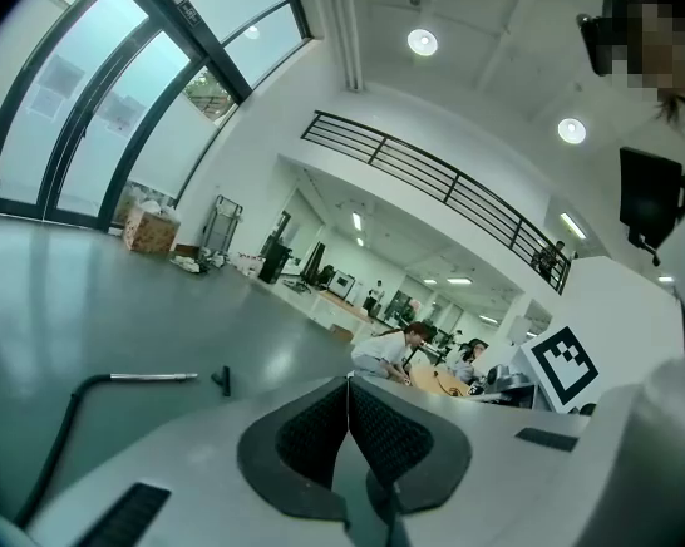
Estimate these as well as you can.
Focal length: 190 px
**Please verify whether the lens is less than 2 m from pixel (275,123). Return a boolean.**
False

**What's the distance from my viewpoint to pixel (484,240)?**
It's roughly 2.64 m from the lens.

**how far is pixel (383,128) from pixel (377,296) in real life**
I'd say 5.40 m.

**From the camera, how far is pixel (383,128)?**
Estimated at 3.10 m.

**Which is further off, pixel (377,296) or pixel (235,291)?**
Pixel (377,296), I'd say.

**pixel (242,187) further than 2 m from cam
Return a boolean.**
True

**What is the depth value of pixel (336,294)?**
It's roughly 3.72 m from the lens.

